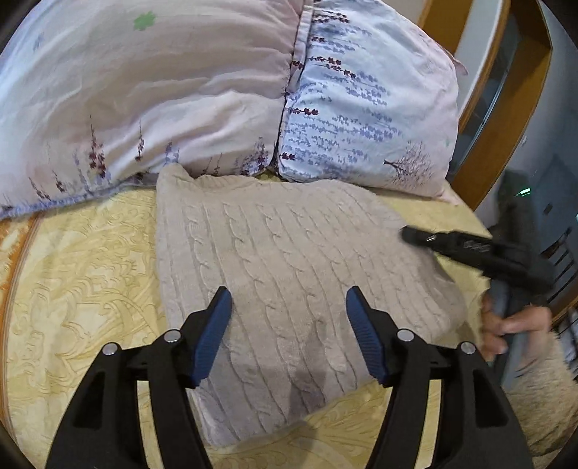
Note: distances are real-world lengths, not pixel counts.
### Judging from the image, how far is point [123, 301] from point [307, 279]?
Approximately 14.5 cm

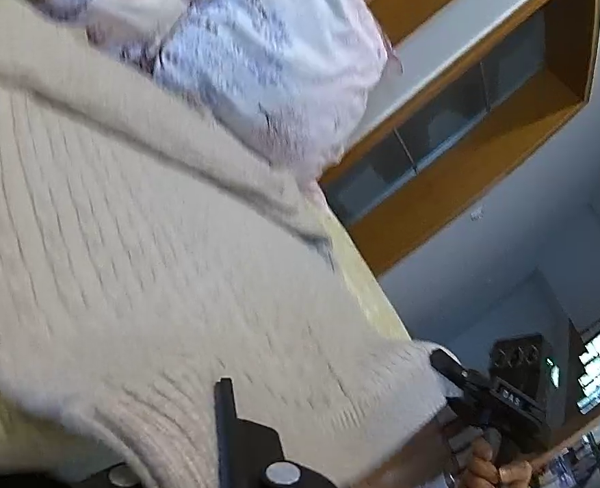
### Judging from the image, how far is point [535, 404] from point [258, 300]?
Approximately 29.9 cm

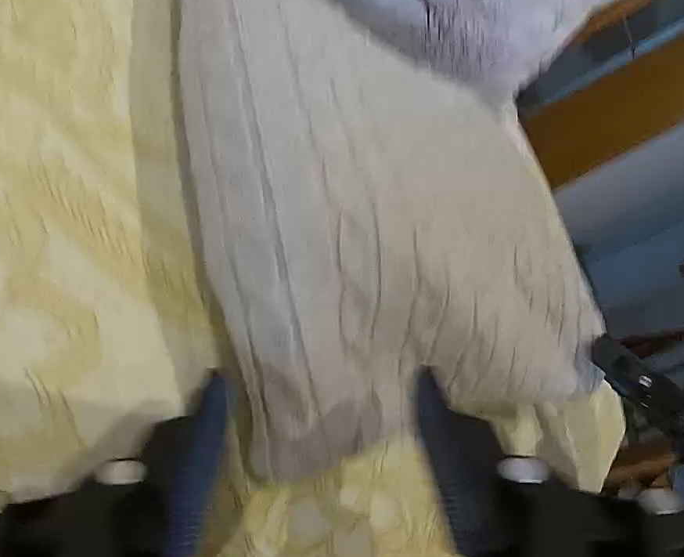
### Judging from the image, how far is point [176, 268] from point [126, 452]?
Approximately 6.0 cm

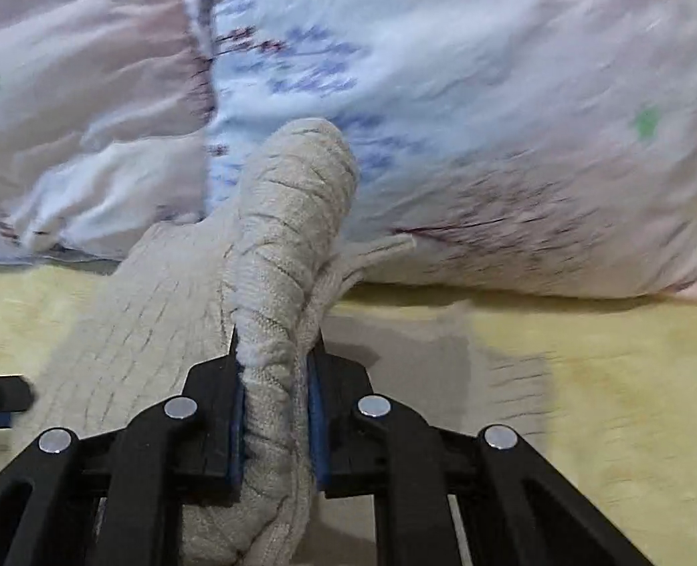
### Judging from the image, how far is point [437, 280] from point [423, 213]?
Approximately 5.1 cm

